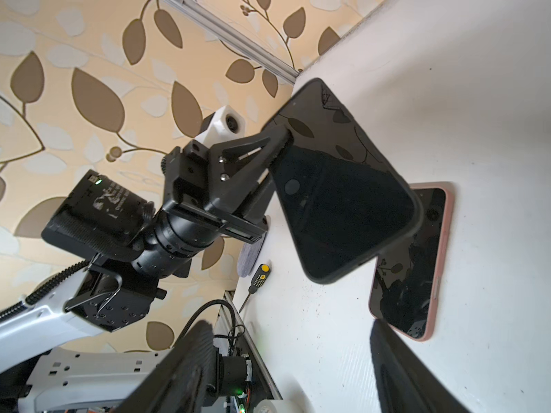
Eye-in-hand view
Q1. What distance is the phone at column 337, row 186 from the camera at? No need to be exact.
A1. Around 0.14 metres.

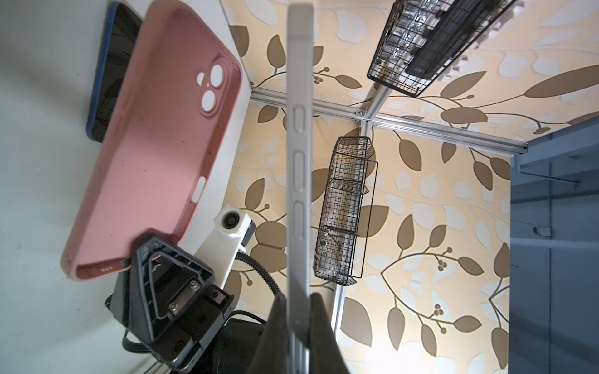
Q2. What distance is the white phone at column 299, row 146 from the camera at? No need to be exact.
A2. Around 0.07 metres.

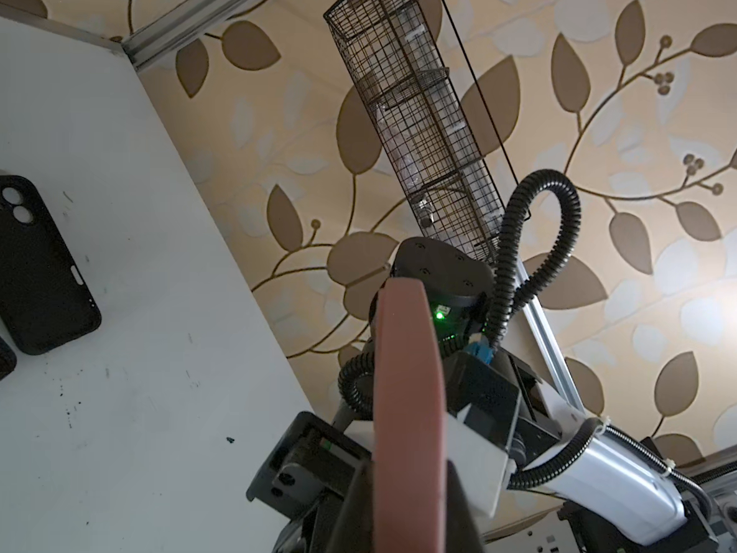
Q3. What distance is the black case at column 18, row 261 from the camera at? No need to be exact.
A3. Around 0.39 metres.

